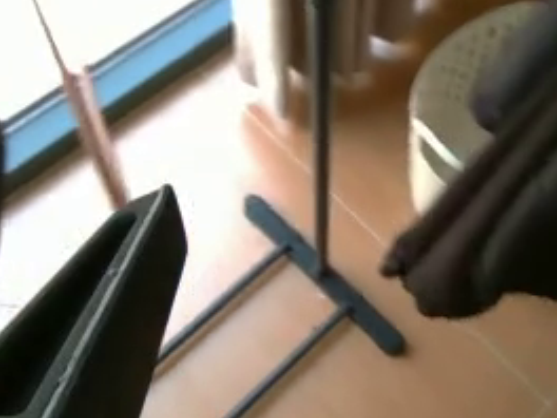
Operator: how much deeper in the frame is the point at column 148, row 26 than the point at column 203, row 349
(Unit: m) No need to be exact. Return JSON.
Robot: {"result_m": 0.3}
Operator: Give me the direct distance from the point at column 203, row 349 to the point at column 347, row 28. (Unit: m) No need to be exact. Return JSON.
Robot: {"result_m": 0.6}
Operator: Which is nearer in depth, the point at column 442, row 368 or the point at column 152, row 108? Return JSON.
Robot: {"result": "point at column 442, row 368"}
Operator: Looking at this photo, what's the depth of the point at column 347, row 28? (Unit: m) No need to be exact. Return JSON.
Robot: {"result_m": 1.3}
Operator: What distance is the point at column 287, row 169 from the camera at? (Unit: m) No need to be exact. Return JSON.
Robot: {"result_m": 1.4}
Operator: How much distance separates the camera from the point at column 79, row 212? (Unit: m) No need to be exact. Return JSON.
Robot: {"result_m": 1.4}
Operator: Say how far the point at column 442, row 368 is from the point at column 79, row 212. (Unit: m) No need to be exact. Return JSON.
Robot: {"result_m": 0.7}
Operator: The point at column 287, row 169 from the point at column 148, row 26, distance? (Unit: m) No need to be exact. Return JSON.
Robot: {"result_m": 0.4}
